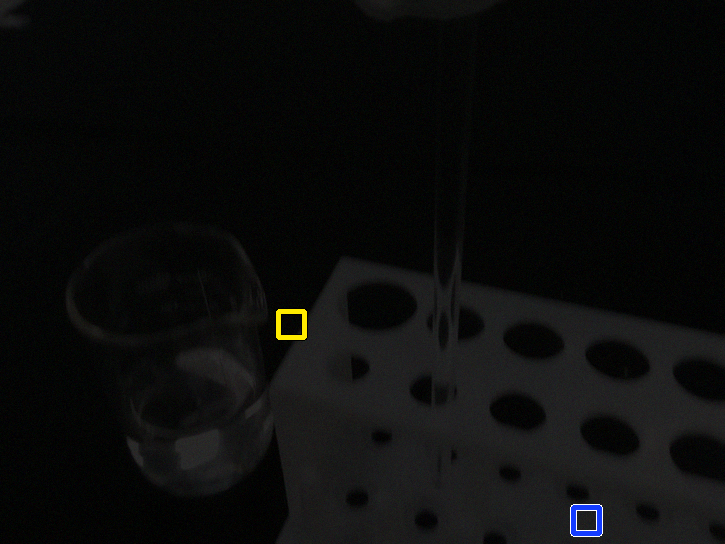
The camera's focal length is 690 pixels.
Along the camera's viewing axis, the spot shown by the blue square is 28.7 cm out.
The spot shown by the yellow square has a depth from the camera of 38.1 cm.
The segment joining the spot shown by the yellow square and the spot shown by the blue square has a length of 17.8 cm.
